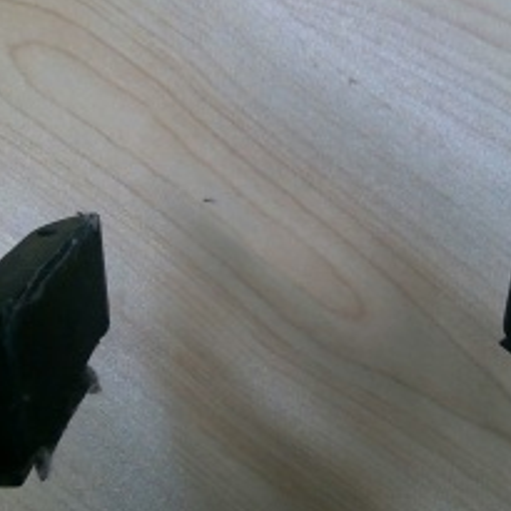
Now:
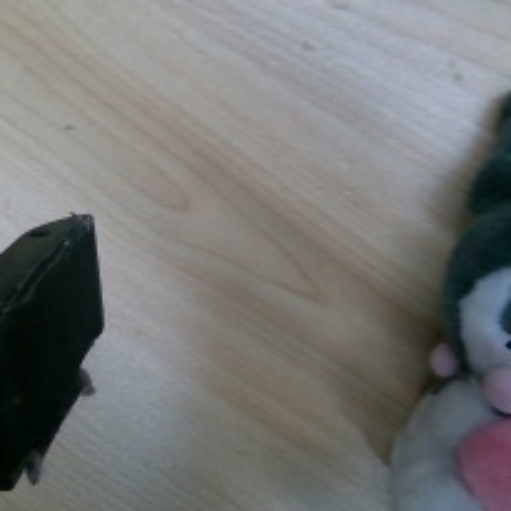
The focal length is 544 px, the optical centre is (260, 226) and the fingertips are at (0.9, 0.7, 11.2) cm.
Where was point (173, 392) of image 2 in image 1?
out of view
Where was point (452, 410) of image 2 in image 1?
out of view
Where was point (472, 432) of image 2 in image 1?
out of view
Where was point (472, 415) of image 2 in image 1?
out of view
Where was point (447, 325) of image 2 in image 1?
out of view
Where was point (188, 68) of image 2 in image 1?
[369, 128]
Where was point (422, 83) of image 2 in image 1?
out of view
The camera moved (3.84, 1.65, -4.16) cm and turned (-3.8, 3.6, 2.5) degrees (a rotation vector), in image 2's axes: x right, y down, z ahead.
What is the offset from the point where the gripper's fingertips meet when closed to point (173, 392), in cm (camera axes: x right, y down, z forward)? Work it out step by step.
Same point in image 1: out of view, so can't triangulate
Estimated depth ≈ 16.5 cm
Right of the camera = (x − centre x) × depth ÷ focal length = (173 − 260) × 16.5 ÷ 544 = -2.6 cm
Down from the camera = (y − centre y) × depth ÷ focal length = (392 − 226) × 16.5 ÷ 544 = 5.0 cm
From the fingertips = (right, down, depth) − fingertips = (-2.6, 5.0, 16.5) − (0.9, 0.7, 11.2) = (-3.5, 4.3, 5.3) cm
If I closed now, would that point be between the fingertips? no
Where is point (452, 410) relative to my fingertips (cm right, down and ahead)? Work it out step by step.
Same point in image 1: out of view, so can't triangulate
Estimated depth ≈ 13.0 cm
Right of the camera = (x − centre x) × depth ÷ focal length = (452 − 260) × 13.0 ÷ 544 = 4.6 cm
Down from the camera = (y − centre y) × depth ÷ focal length = (410 − 226) × 13.0 ÷ 544 = 4.4 cm
From the fingertips = (right, down, depth) − fingertips = (4.6, 4.4, 13.0) − (0.9, 0.7, 11.2) = (3.7, 3.7, 1.8) cm
If I closed now, would that point be between the fingertips? no
